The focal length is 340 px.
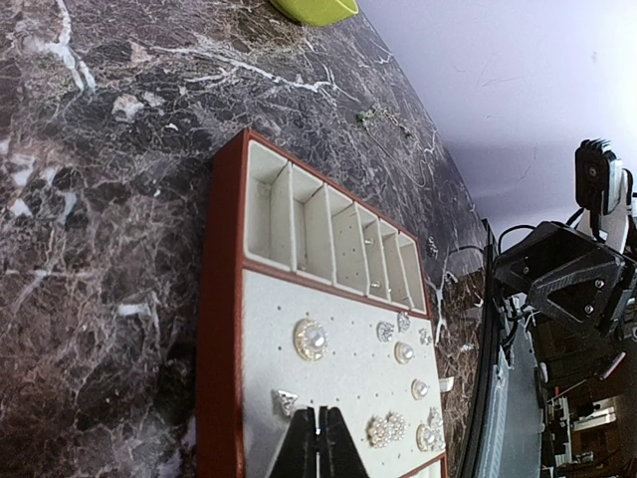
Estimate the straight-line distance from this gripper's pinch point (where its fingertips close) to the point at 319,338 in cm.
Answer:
3.7

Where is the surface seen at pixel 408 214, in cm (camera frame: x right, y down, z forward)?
(9.2, -2.4, 31.3)

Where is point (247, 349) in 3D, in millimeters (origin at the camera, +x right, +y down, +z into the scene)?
(-20, 34, 102)

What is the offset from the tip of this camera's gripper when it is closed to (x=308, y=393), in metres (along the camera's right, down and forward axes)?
(-0.003, 0.000, 0.020)

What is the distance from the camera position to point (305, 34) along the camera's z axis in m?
0.29

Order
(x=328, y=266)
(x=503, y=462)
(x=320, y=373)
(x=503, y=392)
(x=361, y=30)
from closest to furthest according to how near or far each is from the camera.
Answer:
(x=320, y=373), (x=328, y=266), (x=503, y=462), (x=503, y=392), (x=361, y=30)

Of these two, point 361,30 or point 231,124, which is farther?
point 361,30

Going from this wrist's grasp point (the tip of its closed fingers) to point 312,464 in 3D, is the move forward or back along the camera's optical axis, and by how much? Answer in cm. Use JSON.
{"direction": "back", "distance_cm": 2.6}

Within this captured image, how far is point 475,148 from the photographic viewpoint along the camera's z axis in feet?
2.18

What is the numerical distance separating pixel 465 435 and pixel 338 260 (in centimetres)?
23.2

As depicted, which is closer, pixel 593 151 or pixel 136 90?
pixel 136 90

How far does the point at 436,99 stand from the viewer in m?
0.66

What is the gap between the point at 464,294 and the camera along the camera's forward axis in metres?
0.37

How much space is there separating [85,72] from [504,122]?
0.73 meters

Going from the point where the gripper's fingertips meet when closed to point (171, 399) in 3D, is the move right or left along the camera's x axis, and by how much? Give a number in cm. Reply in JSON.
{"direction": "left", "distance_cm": 4.8}

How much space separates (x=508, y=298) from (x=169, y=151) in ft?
1.91

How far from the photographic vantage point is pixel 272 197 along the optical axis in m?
0.15

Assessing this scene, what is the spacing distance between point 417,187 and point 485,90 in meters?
0.43

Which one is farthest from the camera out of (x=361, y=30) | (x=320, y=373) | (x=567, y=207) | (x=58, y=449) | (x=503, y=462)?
(x=567, y=207)

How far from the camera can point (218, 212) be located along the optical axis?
0.13m

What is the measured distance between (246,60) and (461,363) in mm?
320

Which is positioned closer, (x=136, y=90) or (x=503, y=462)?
(x=136, y=90)

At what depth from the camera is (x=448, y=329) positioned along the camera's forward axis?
0.30 meters

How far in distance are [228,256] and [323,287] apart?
4.4 cm

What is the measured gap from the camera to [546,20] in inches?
18.66

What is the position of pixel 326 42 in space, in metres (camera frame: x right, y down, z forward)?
(0.018, -0.214, 0.327)

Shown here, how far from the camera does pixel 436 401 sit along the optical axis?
18.0 cm
